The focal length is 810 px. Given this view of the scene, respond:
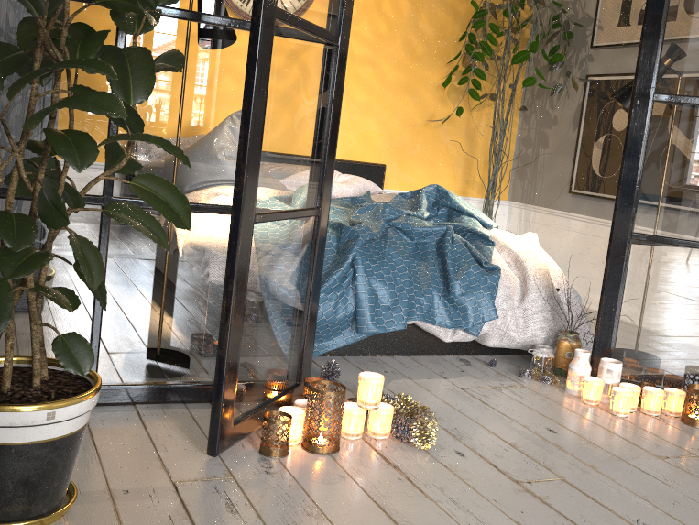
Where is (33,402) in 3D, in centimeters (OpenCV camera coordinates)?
(-67, 30, 174)

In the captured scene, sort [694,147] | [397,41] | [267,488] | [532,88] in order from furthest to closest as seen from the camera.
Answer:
[532,88], [397,41], [694,147], [267,488]

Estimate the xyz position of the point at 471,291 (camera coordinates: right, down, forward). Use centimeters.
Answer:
(52, 12, 346)

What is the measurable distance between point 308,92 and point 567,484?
1.37 meters

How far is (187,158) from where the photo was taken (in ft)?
5.99

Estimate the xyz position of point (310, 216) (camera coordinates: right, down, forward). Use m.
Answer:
(-0.13, -0.15, 2.58)

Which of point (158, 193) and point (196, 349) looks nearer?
point (158, 193)

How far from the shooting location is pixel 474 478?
2.32 meters

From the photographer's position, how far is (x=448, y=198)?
157 inches

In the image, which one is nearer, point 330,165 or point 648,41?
point 330,165

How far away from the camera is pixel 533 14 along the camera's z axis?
16.8 ft

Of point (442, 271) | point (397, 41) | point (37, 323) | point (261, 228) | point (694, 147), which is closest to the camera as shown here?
point (37, 323)

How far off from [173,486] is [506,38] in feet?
14.4

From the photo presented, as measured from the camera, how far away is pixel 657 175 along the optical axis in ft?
10.5

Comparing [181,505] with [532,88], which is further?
[532,88]

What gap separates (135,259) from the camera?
2.49 meters

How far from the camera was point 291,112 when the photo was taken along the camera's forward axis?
233 centimetres

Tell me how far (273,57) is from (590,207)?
12.2 ft

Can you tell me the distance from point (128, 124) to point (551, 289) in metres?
2.37

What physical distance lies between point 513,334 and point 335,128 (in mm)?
1400

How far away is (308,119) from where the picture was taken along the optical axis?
245 centimetres

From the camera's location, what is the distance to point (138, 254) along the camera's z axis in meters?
2.50

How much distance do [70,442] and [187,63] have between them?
3.96 ft
